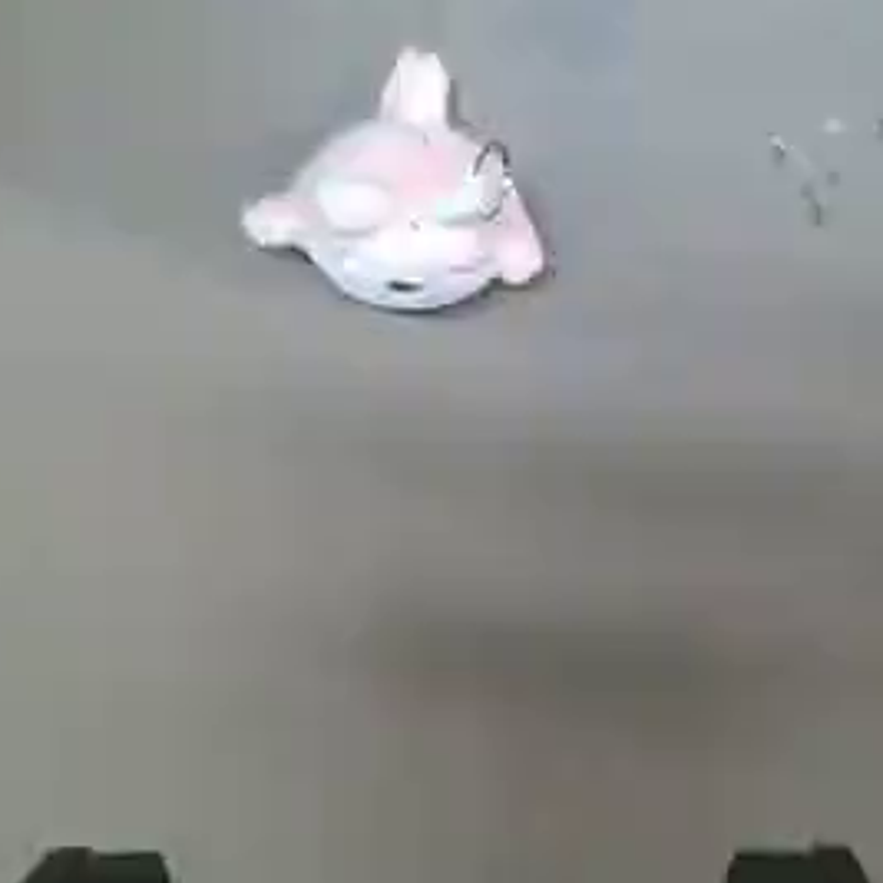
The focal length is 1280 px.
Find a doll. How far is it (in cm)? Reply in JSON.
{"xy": [401, 216], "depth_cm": 43.9}
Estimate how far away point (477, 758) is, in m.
0.56
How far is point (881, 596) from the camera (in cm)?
53.8
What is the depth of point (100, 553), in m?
0.55
